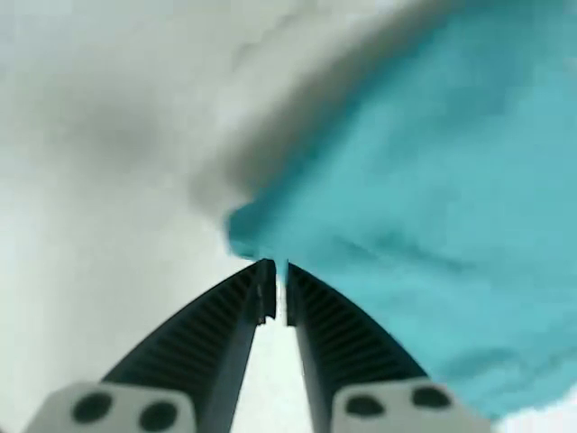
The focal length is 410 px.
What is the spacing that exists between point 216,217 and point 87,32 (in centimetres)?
8.9

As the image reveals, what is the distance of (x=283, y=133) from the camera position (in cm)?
17.2

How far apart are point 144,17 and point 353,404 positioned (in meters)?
0.151

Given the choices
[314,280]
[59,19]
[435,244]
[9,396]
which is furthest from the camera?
[9,396]

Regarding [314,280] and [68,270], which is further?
[68,270]

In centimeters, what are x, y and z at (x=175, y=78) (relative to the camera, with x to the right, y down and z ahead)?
(-4.9, -5.5, 16.3)

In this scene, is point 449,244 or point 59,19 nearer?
point 59,19

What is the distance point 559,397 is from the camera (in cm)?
22.8

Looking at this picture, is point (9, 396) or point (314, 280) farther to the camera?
point (9, 396)

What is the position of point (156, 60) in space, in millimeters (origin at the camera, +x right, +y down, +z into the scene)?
(-55, -61, 160)

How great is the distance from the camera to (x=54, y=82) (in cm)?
16.4

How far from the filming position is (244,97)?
166 mm

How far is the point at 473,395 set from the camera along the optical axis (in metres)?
0.225

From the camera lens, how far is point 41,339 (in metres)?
0.215

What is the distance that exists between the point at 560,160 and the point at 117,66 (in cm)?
18.7

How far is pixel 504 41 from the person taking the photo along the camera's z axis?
0.511 feet

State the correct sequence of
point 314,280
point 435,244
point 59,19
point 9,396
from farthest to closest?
point 9,396
point 435,244
point 59,19
point 314,280

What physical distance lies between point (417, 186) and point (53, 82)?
0.157 meters

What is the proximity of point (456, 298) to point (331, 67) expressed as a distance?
4.91 inches

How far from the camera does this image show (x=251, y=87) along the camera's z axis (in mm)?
164

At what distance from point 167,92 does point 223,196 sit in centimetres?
4.9

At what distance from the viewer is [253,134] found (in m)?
0.172

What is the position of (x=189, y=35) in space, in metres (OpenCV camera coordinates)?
(-0.041, -0.069, 0.156)
